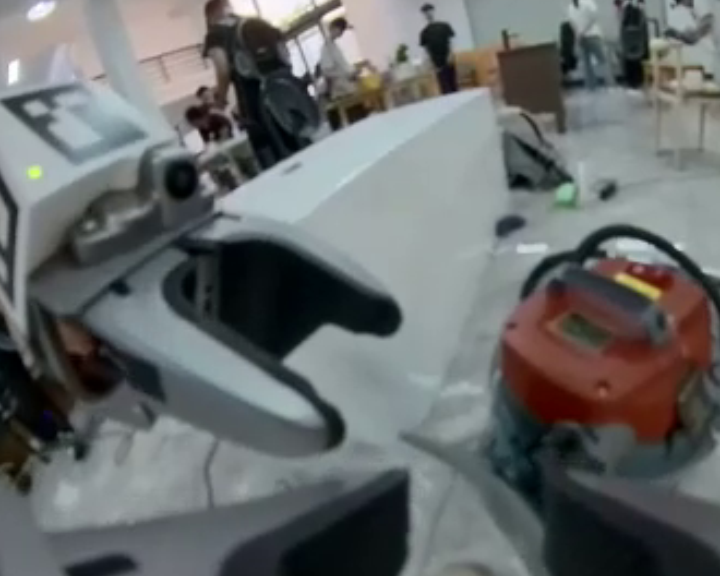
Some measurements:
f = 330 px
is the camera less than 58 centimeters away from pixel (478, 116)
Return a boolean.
False
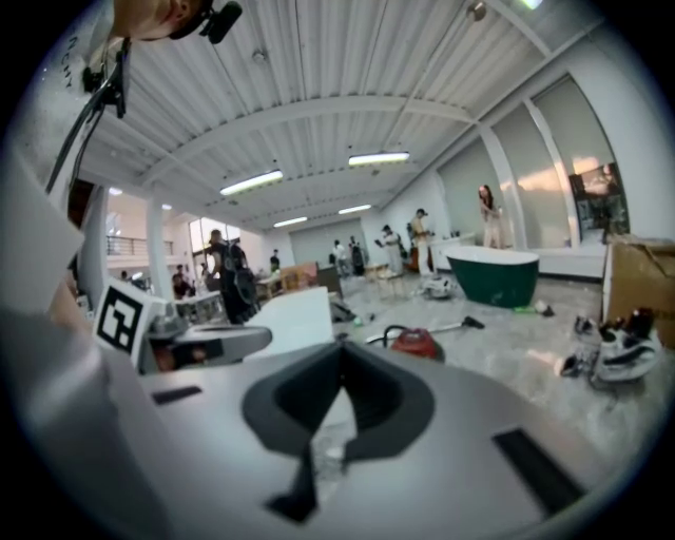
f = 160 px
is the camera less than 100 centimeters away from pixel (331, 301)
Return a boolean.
False
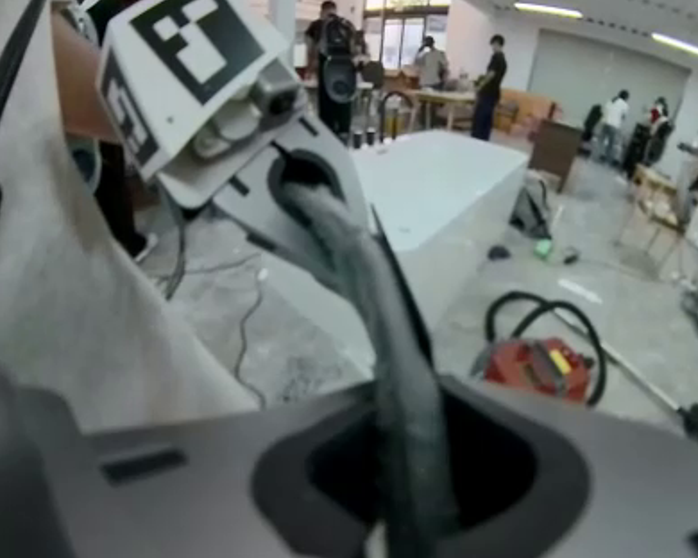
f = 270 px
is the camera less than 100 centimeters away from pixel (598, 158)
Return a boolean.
False
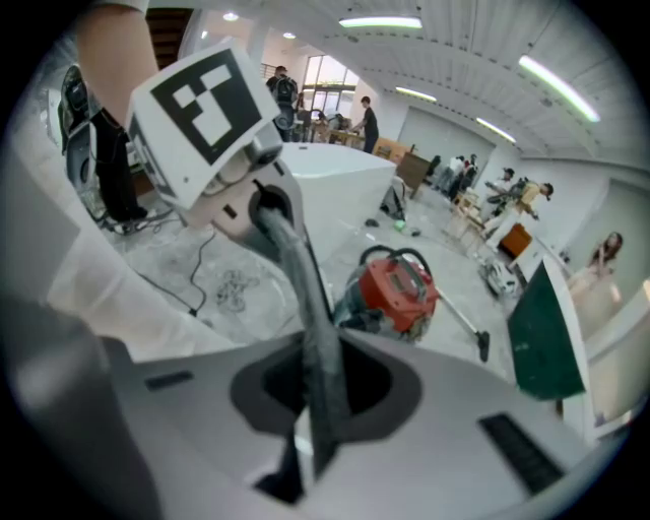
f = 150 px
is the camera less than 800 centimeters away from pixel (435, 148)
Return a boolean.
True
